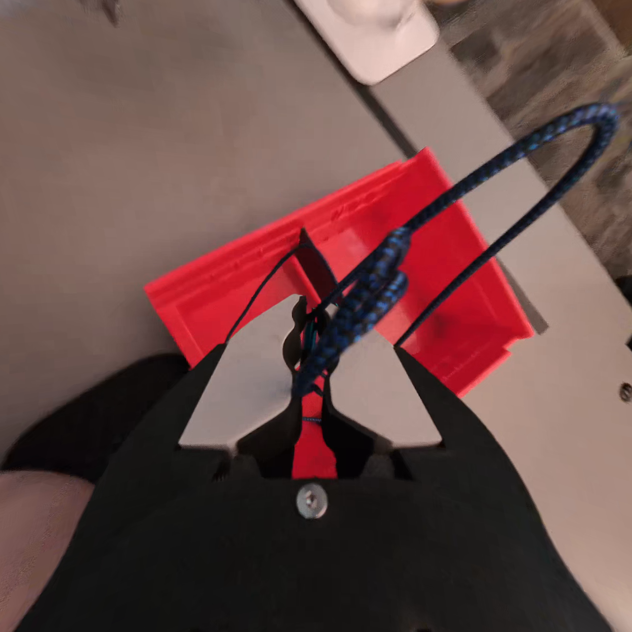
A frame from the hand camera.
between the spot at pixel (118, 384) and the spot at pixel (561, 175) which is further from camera The spot at pixel (561, 175)
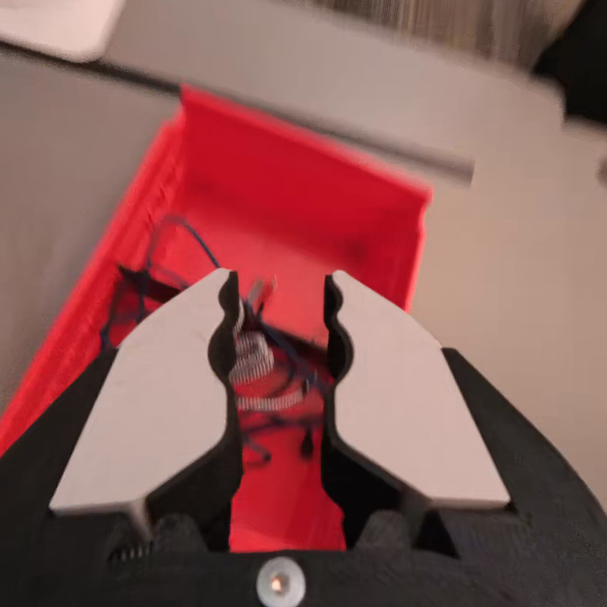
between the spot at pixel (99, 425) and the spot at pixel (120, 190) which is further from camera The spot at pixel (120, 190)
